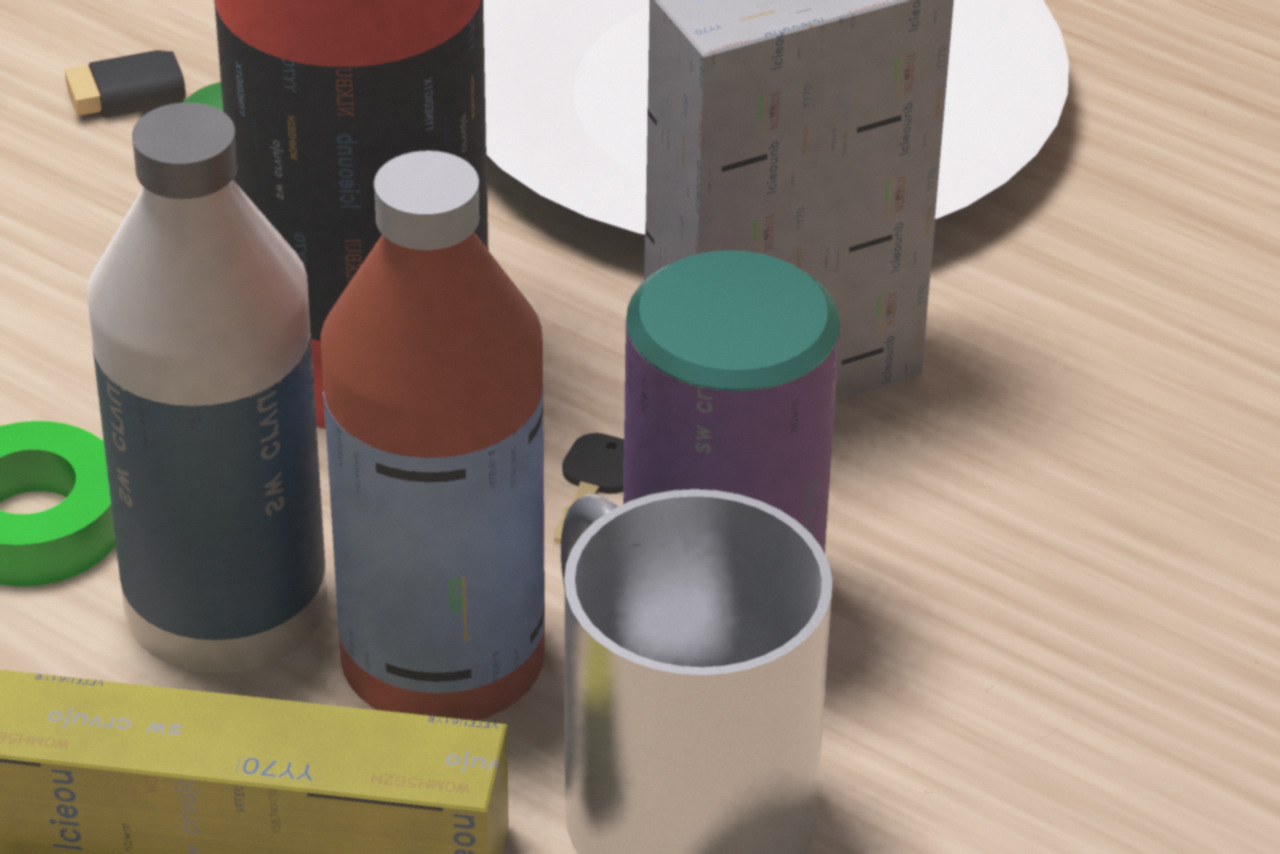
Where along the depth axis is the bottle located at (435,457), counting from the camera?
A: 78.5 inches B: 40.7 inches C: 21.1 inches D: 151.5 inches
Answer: B
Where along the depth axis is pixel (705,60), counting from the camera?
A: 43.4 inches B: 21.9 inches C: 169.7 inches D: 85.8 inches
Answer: A
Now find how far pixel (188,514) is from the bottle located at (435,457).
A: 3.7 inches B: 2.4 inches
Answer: A
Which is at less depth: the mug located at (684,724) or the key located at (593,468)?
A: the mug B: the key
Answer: A
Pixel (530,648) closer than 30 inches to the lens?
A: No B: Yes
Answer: A
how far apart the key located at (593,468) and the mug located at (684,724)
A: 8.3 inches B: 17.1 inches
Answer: A
